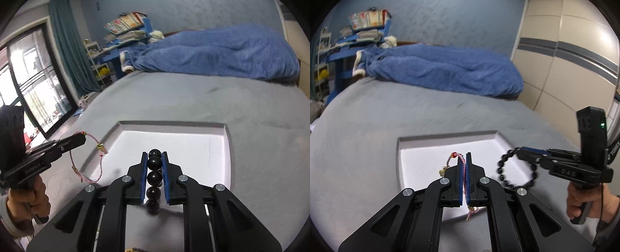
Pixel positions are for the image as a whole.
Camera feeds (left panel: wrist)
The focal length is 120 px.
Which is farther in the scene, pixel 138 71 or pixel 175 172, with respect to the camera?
pixel 138 71

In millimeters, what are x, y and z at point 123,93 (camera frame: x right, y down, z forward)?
(-166, -187, 629)

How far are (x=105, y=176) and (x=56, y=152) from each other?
0.468 feet

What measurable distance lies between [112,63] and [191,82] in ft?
4.918

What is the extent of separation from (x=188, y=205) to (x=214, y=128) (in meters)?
0.214

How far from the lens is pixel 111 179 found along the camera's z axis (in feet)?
0.733

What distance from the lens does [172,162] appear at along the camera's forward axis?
22.4 cm

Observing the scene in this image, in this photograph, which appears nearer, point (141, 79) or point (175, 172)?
point (175, 172)

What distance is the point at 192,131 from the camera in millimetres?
256

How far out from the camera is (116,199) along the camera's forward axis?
0.185 ft

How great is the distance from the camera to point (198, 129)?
24.8cm

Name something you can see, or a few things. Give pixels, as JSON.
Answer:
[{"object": "black round-bead bracelet", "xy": [154, 170]}]

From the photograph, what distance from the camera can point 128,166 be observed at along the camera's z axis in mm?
244

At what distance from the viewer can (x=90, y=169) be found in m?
0.242

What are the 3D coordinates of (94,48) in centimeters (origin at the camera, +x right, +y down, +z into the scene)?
(-106.5, -142.0, 161.1)

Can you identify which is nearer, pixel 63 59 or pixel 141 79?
pixel 141 79

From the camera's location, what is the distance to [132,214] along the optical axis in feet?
0.519

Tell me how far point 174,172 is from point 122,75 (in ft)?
6.230
